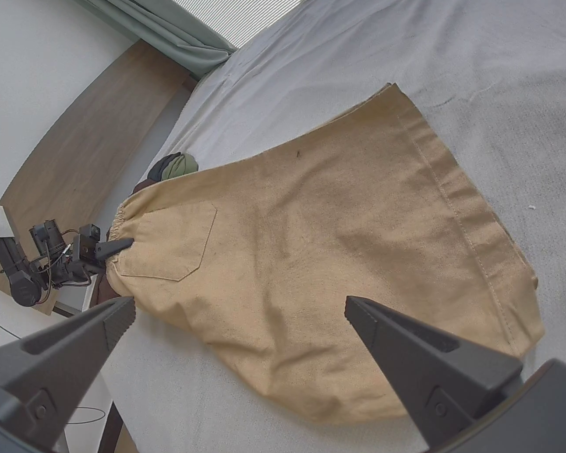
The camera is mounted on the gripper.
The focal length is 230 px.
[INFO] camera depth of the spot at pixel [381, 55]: 256 mm
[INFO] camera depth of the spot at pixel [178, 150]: 625 mm
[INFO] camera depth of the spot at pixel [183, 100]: 1099 mm
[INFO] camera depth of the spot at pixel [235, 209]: 288 mm
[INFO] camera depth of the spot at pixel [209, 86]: 897 mm
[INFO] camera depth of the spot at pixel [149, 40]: 832 mm
